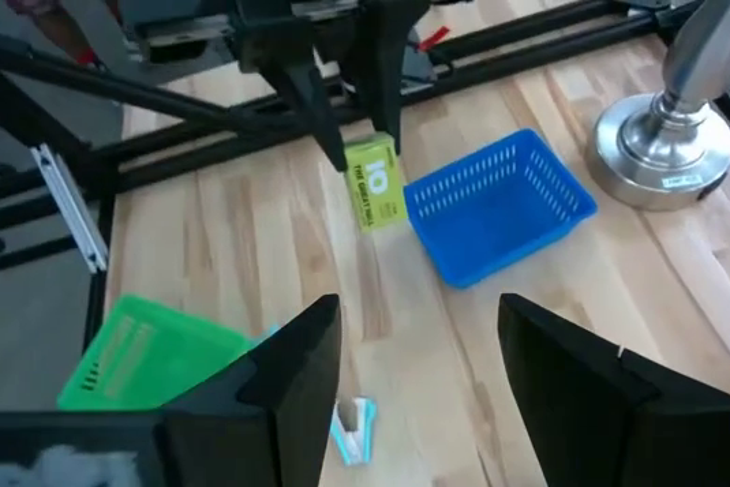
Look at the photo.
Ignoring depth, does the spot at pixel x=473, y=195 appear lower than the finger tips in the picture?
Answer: No
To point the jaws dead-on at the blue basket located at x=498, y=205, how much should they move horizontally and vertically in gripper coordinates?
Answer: Right by 10.6 cm / down by 7.2 cm
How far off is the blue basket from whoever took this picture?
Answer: 47.4 cm
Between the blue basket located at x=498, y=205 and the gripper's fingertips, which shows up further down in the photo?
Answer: The gripper's fingertips
